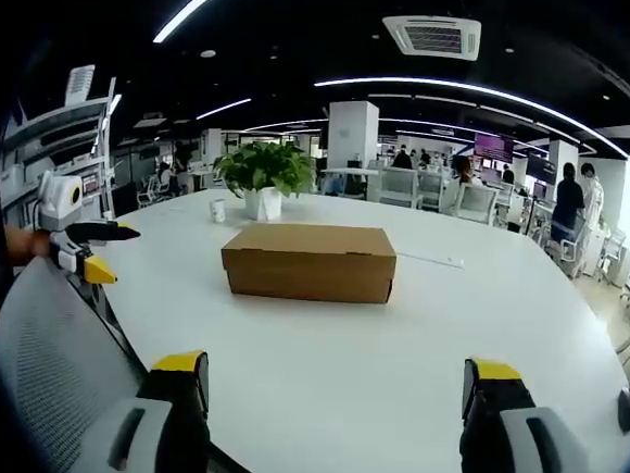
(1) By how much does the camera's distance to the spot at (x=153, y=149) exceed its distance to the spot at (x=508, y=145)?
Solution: ~115.4 inches
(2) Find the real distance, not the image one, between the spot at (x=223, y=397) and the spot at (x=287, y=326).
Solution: ~5.9 inches
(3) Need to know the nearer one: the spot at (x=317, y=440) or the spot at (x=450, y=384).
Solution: the spot at (x=317, y=440)
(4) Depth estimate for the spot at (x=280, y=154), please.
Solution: ~31.1 inches
